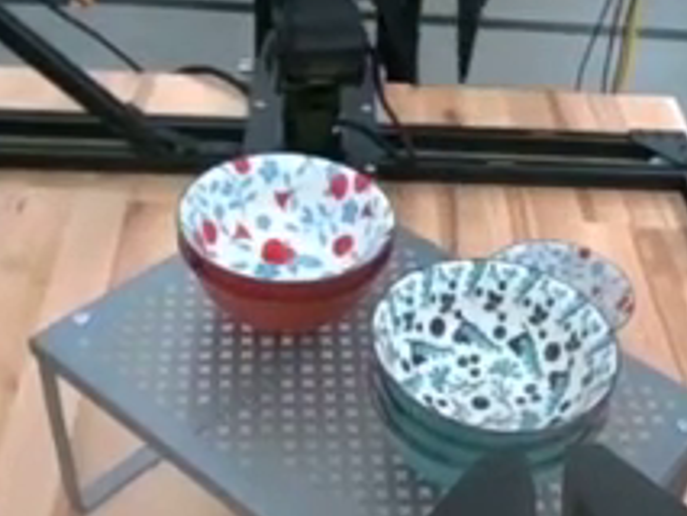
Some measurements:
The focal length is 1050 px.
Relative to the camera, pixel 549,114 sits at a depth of 109 centimetres.
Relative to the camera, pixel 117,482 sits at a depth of 70 centimetres.
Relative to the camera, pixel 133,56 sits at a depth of 276 centimetres.
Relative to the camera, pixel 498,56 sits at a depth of 283 centimetres.
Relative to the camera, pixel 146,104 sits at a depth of 106 centimetres.
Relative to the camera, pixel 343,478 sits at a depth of 53 centimetres.
